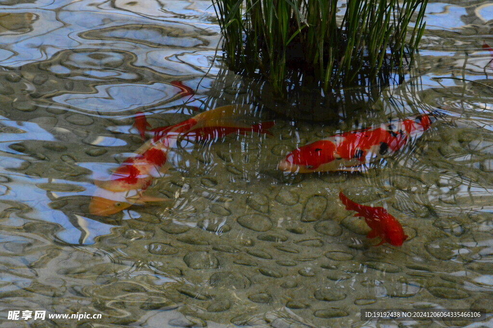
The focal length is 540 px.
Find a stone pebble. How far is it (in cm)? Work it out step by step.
Pixel: (229, 281)
Endpoints: (209, 279), (251, 283)
Apparent span = √((251 - 209)² + (283 - 279)²) = 42 px
Actual span ≈ 9.5 cm
Depth = focal length · actual span / apparent span = 540 · 9.5 / 42 = 122.1 cm
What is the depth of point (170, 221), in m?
1.342
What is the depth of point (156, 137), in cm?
154.7
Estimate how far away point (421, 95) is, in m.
1.718
